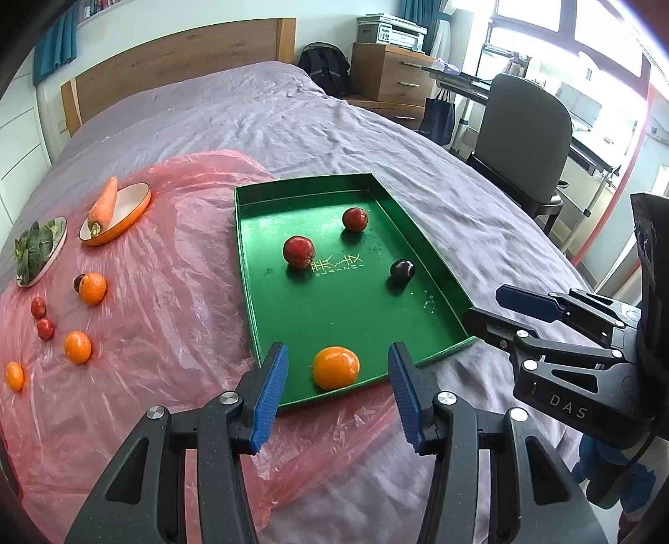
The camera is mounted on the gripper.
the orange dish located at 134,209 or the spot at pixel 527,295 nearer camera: The spot at pixel 527,295.
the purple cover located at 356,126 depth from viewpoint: 614 millimetres.
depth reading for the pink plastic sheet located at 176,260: 264 millimetres.
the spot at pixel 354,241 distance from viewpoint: 326 millimetres.
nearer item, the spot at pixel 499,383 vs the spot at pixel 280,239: The spot at pixel 499,383.
